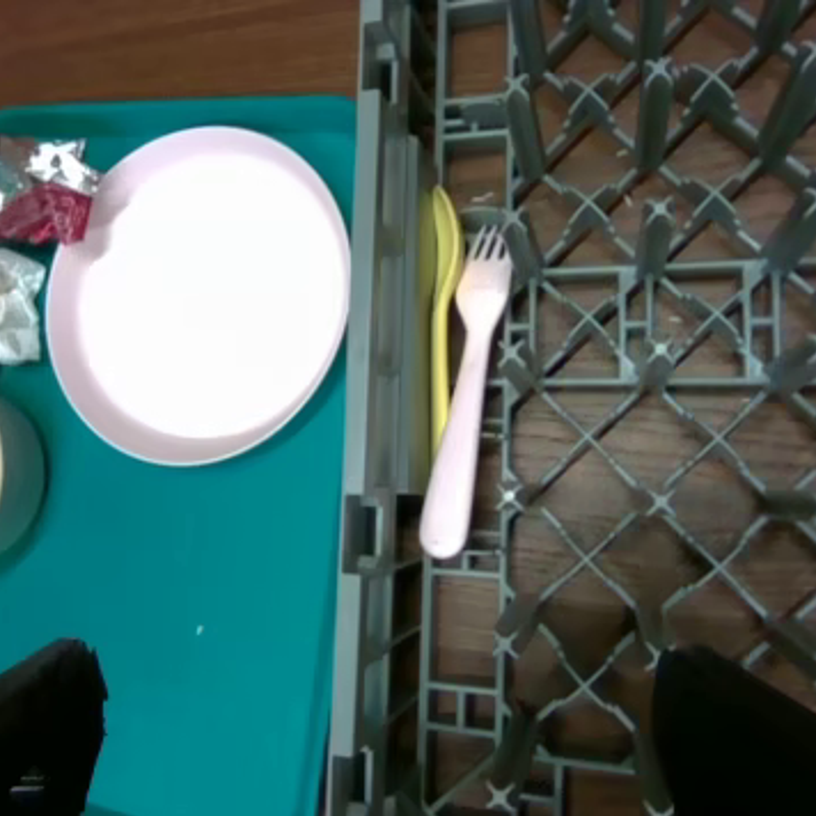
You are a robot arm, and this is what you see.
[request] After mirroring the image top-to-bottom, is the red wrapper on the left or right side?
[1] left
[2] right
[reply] 1
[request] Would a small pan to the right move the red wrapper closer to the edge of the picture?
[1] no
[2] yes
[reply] 2
